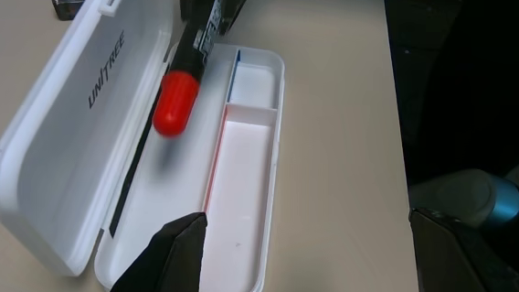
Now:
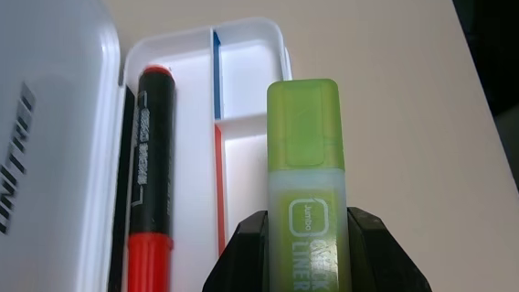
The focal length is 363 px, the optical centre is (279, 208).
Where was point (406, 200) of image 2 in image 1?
[339, 189]
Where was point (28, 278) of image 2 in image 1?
[89, 144]
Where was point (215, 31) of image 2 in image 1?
[239, 50]
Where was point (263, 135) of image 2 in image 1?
[255, 125]
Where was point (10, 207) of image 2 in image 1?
[96, 95]
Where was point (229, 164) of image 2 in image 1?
[227, 135]
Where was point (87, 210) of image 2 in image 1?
[122, 128]
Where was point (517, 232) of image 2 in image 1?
[403, 224]
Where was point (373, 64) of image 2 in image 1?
[339, 105]
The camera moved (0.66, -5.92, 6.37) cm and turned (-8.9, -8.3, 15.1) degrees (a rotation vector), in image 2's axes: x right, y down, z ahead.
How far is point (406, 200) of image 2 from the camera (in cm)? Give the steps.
In image 1: (339, 189)
Lens distortion: small
With the camera's turn undone = (339, 189) rotated by (8.9, 8.3, -15.1) degrees = (381, 107)
Shift in y = 107 - 200 = -93 px
Pixels from centre = 107 - 208 = -101 px
Depth = (focal length × move down - pixels from centre × move ahead) / shift = (363 × (-5.92) - (-101) × 6.37) / (-93) = (-2148.96 - (-643.37)) / (-93) = -1505.59 / (-93) = 16.2 cm
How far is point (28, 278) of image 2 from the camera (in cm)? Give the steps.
In image 1: (89, 144)
Lens distortion: small
With the camera's turn undone = (89, 144) rotated by (8.9, 8.3, -15.1) degrees = (130, 135)
Shift in y = 135 - 278 = -143 px
Pixels from centre = 135 - 208 = -73 px
Depth = (focal length × move down - pixels from centre × move ahead) / shift = (363 × (-5.92) - (-73) × 6.37) / (-143) = (-2148.96 - (-465.01)) / (-143) = -1683.95 / (-143) = 11.8 cm
